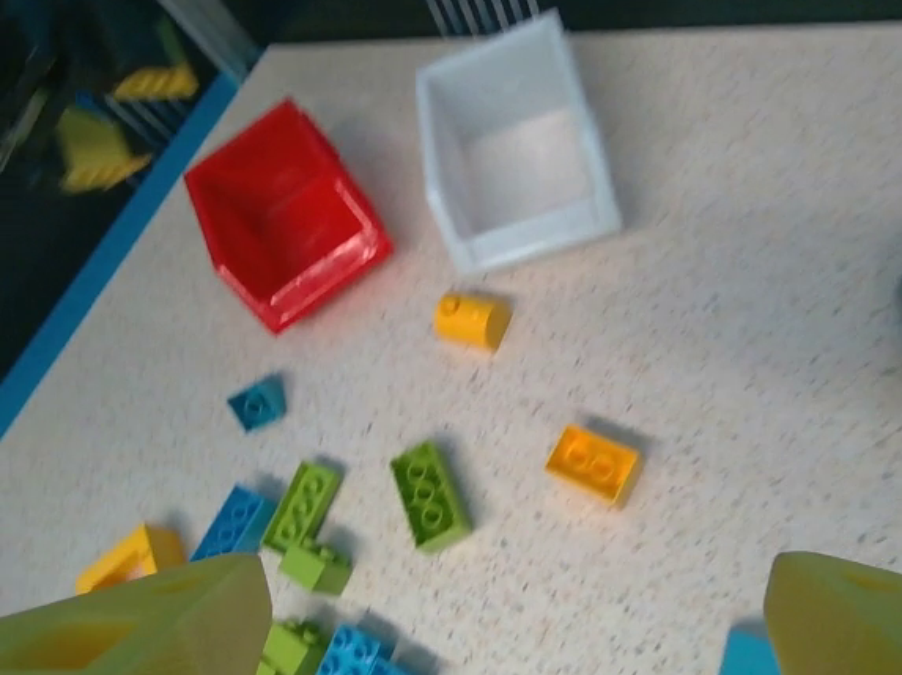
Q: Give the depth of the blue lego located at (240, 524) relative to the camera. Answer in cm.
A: I'd say 42.5 cm.
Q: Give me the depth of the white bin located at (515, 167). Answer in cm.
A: Depth: 51.6 cm.
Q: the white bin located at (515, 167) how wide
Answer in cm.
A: Somewhere near 11.9 cm.
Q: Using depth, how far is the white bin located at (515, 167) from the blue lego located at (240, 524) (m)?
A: Approximately 0.348 m.
